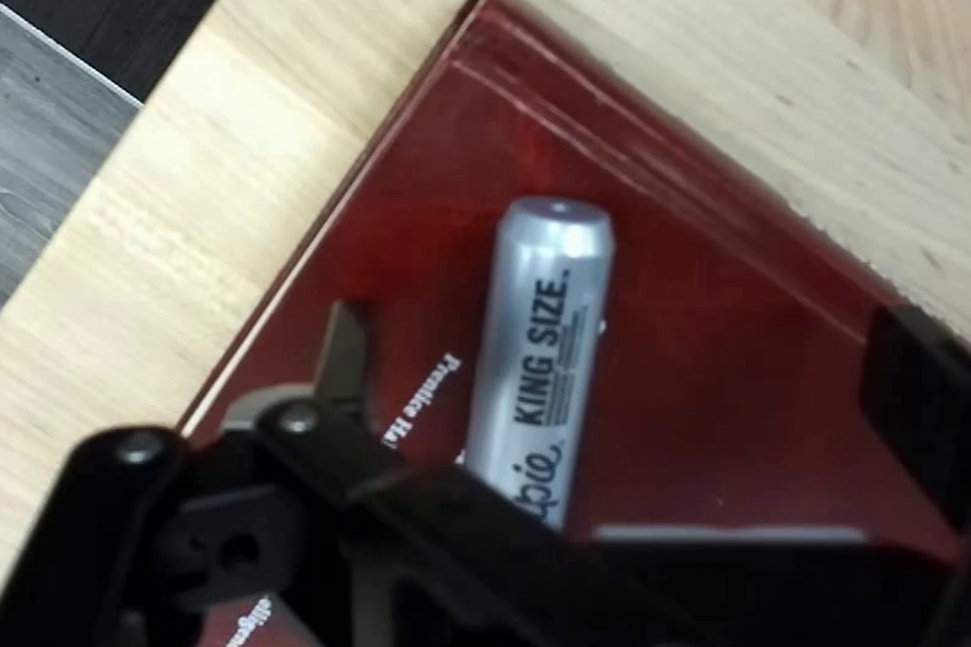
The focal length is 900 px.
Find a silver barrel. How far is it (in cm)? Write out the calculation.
Position in the image: (556, 236)
Opposite edges: (480, 350), (592, 368)
Span in pixels = √((592 - 480)² + (368 - 350)²) = 113 px
True span ≈ 2.0 cm
Depth = focal length × true span / span in pixels = 900 × 2.0 / 113 = 15.9 cm
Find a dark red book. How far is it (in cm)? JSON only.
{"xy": [731, 442], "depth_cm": 18.4}
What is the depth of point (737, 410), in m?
0.18
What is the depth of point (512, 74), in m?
0.16
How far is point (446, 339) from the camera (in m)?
0.17
